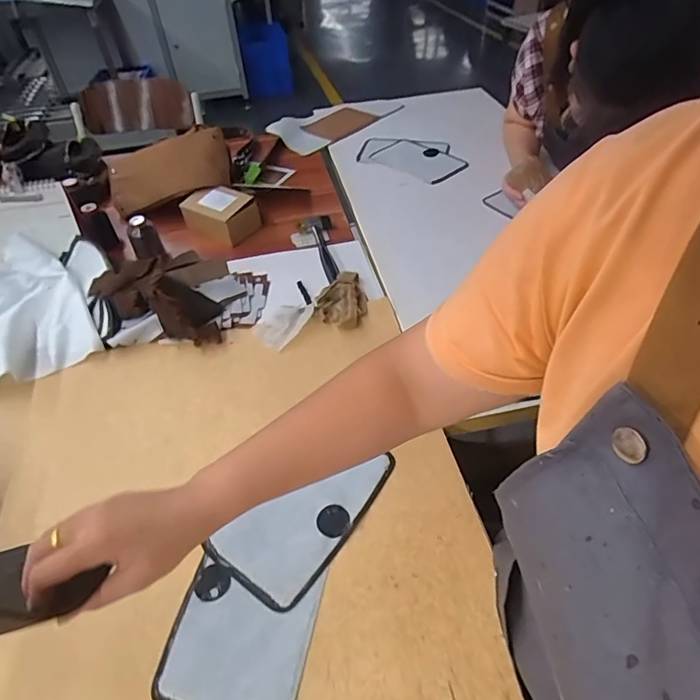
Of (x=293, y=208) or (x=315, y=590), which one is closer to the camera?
(x=315, y=590)

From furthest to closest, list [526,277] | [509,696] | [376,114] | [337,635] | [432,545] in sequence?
1. [376,114]
2. [432,545]
3. [337,635]
4. [509,696]
5. [526,277]

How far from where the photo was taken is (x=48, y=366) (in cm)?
72.9

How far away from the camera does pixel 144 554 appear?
0.338 metres

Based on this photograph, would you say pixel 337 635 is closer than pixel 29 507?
Yes

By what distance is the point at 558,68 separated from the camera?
765 mm

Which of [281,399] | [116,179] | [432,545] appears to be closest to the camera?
[432,545]

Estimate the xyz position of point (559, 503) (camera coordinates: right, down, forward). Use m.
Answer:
(0.098, 0.072, 0.223)

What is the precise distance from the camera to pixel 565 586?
21.4 centimetres

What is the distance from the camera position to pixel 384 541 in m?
0.541

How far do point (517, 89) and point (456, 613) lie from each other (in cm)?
93.1

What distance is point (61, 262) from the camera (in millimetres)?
834

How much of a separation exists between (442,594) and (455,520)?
0.083 m

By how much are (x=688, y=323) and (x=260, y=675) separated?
47.4 centimetres

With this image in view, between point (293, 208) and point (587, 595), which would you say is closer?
point (587, 595)

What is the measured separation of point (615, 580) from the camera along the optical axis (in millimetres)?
195

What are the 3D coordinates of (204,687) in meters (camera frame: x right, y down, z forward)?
(-0.138, 0.318, 0.451)

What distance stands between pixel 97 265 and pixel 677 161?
0.806m

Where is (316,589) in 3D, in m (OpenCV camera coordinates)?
(-0.036, 0.255, 0.509)

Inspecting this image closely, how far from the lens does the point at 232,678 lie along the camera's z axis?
1.494 feet

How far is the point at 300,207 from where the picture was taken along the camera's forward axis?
1.023 meters

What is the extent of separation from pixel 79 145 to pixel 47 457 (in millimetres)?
833

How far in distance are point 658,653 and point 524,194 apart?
845 mm
